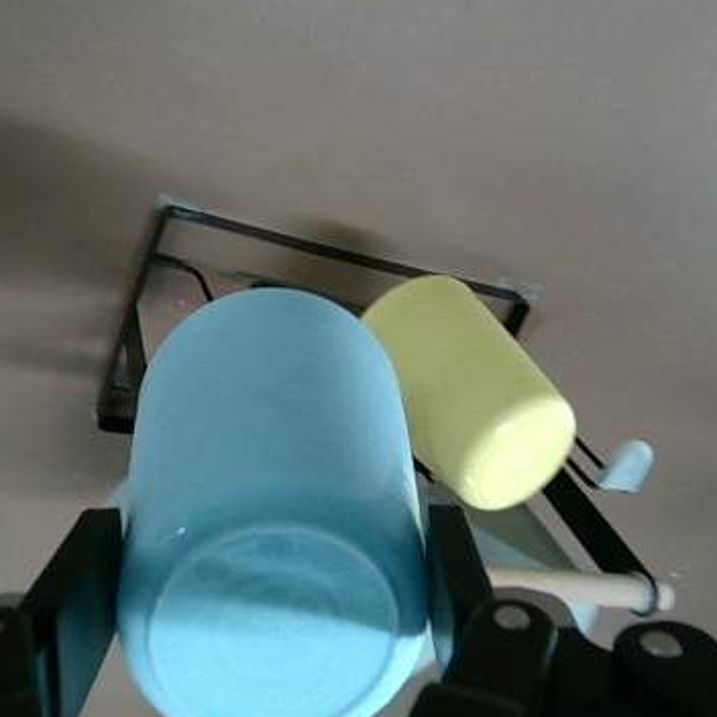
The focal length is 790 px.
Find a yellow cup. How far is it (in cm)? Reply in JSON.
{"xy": [491, 426], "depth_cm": 31.7}
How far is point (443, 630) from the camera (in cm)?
12.7
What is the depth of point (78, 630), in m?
0.128
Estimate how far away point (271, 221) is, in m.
0.420
